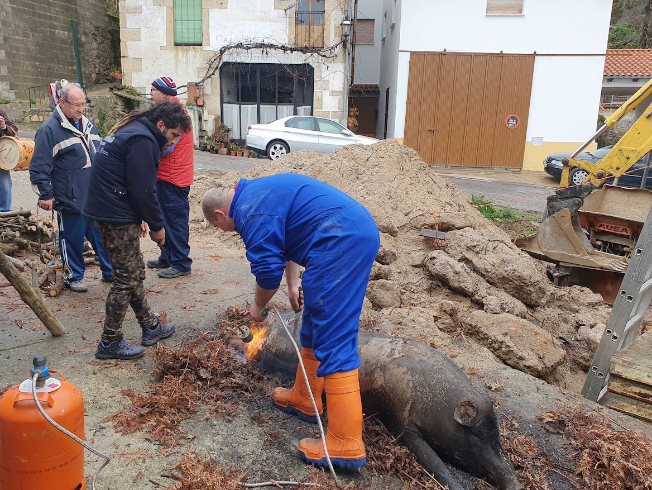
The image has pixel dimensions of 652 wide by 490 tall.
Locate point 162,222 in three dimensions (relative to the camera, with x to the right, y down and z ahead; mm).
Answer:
(-1199, -163, 3774)

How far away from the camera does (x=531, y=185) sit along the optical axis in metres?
15.4

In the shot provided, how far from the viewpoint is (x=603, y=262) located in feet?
24.3

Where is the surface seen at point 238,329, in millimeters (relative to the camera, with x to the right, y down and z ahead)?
(-607, 586, 3588)

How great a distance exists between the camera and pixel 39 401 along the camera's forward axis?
2.14 metres

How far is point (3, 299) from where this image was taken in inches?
188

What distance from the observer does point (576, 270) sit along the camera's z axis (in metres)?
7.66

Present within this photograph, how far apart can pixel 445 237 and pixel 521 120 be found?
13379 millimetres

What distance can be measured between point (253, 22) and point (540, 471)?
56.8 ft

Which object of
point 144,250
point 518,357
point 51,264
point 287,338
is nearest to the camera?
point 287,338

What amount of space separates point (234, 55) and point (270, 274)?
654 inches

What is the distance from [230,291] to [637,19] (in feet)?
107

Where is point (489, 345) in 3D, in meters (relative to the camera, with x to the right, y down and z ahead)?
(1.40, 0.87, 4.50)

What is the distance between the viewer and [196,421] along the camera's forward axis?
120 inches

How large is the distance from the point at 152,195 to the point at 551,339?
359 cm

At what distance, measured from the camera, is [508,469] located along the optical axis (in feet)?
8.96

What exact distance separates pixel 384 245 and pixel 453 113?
13.2 meters

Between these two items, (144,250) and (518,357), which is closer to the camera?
(518,357)

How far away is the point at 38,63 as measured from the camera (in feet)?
59.1

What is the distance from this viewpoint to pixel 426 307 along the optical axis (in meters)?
5.24

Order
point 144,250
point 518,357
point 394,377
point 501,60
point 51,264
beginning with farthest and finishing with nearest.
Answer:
1. point 501,60
2. point 144,250
3. point 51,264
4. point 518,357
5. point 394,377

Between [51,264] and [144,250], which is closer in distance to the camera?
[51,264]

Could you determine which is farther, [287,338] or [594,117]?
[594,117]
